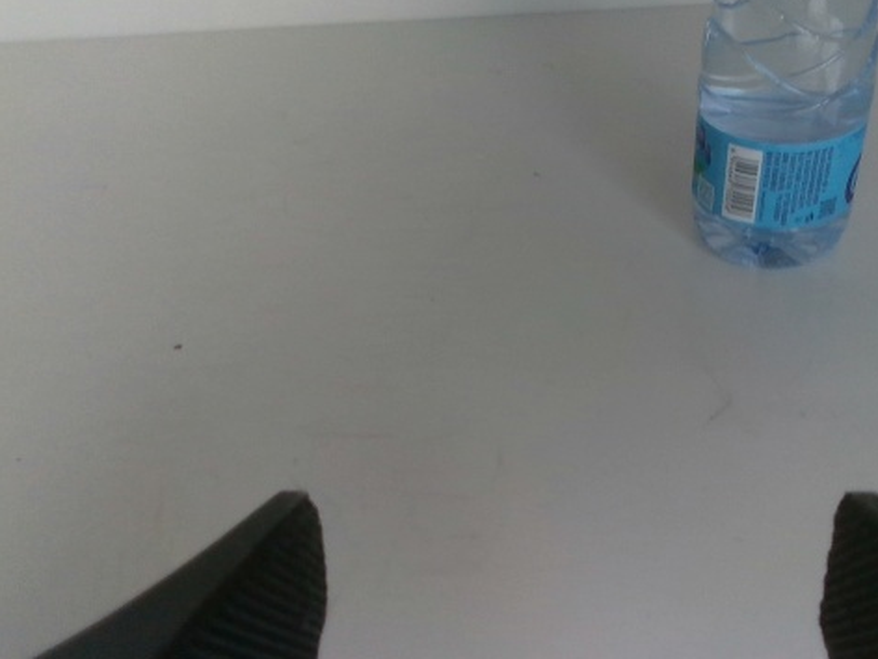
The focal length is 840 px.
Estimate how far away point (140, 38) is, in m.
0.609
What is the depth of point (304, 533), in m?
0.109
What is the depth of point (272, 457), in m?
0.291
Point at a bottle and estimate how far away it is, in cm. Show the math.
Position in the image: (789, 228)
Edges: (699, 119), (866, 131)
Apparent size = √((866 − 699)² + (131 − 119)²) = 167 px
Physical size ≈ 6.1 cm
Distance from the camera = focal length × physical size ÷ apparent size = 840 × 6.1 ÷ 167 = 30.7 cm
